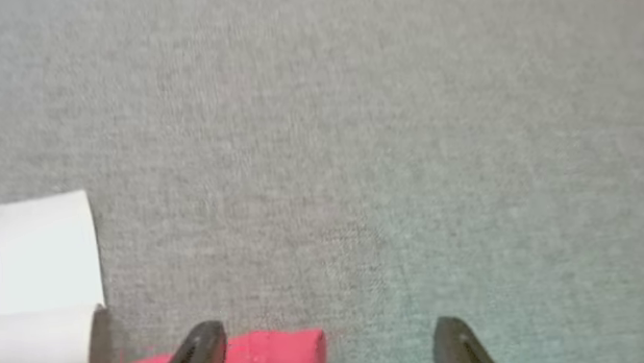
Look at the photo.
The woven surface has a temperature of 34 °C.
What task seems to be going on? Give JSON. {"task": "possibly picking up the red object with the gripper"}
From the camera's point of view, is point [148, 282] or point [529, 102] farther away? The more distant is point [529, 102].
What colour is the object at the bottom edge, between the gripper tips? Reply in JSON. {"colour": "red"}
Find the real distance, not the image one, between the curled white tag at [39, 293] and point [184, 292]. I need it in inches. Roughly 1.4 inches in a straight line.
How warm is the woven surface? 34 °C
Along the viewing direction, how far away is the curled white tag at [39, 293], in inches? About 4.9 inches.
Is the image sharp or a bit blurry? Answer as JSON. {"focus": "a bit blurry"}
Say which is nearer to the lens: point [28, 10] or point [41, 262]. Point [41, 262] is closer.
